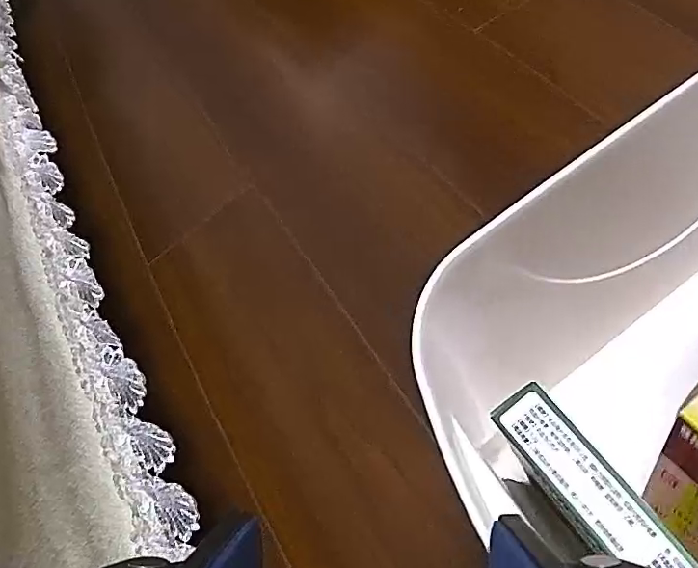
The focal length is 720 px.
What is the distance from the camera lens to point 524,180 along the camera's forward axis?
0.615 meters

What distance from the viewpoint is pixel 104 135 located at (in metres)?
0.934

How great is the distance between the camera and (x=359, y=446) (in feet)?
1.781

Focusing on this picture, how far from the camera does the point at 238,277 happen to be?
68.7 cm

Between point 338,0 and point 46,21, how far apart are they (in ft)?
2.368

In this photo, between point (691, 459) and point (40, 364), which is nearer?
point (691, 459)

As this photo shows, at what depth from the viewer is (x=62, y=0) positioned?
130.8 centimetres

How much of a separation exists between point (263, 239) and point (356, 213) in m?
0.096

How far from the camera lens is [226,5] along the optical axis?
993 millimetres

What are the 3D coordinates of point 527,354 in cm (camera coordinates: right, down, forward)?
(7.3, 2.8, 29.1)

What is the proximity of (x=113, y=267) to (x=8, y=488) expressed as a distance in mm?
514

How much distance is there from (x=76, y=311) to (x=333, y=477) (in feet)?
0.755

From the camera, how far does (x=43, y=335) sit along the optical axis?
1.471 feet

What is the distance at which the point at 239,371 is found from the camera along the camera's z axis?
0.626 m

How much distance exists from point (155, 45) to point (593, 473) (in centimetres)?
97.2

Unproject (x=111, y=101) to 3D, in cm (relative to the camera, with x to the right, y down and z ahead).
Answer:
(-33.8, -26.5, 97.7)

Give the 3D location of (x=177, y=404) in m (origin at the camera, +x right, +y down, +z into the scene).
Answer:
(-0.154, 0.106, 0.634)

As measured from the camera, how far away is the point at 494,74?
702 mm

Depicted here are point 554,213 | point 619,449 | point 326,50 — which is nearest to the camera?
point 554,213

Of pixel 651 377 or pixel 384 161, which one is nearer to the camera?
pixel 651 377

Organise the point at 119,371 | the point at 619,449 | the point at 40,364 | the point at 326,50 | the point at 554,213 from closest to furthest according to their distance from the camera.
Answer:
the point at 554,213 → the point at 619,449 → the point at 40,364 → the point at 119,371 → the point at 326,50

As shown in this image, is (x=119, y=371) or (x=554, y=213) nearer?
(x=554, y=213)

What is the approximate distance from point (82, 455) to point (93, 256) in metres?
0.453
